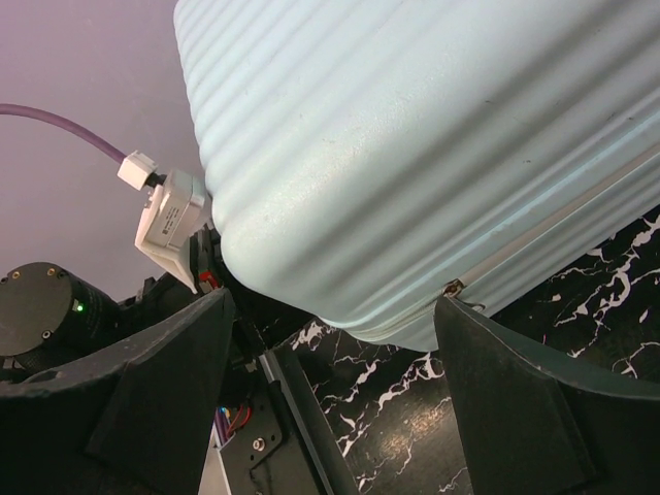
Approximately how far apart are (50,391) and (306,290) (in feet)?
0.549

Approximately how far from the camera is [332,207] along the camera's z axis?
0.631 feet

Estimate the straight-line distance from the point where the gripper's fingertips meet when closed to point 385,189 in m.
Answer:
0.068

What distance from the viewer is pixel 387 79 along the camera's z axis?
17.8 centimetres

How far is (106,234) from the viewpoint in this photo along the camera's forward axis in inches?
25.93

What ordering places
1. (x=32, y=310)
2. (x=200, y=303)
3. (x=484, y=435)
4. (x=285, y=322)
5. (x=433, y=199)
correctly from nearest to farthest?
(x=484, y=435)
(x=200, y=303)
(x=433, y=199)
(x=32, y=310)
(x=285, y=322)

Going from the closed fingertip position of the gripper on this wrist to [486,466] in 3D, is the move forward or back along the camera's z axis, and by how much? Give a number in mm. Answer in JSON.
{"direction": "back", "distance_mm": 50}

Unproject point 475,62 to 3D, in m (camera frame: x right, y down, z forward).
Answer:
(0.057, -0.076, 0.160)

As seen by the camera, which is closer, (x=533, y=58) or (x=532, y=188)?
(x=533, y=58)

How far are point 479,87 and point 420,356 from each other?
0.939 ft

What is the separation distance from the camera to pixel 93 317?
253 mm

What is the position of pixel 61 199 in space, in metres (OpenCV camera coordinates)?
(-0.403, -0.077, 0.590)

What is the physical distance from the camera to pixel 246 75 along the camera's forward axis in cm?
26.0

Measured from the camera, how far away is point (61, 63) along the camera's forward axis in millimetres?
483

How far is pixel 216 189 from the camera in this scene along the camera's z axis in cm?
24.3

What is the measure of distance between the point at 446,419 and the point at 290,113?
29.4cm

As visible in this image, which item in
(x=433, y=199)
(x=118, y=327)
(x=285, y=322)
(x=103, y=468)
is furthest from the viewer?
(x=285, y=322)

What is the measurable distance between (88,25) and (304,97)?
418 mm

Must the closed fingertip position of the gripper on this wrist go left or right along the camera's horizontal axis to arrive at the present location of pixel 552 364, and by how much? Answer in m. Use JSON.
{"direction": "right", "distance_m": 0.046}

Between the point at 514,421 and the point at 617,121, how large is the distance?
186 millimetres

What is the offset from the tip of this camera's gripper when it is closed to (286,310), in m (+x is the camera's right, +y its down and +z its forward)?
(-0.037, 0.028, 0.176)

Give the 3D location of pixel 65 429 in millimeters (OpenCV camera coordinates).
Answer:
(-40, 27, 60)

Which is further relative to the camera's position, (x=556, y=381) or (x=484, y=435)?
(x=484, y=435)

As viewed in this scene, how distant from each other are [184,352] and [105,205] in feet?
2.024

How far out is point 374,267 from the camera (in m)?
0.230

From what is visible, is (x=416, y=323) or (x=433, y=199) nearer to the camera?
(x=433, y=199)

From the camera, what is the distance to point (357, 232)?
206mm
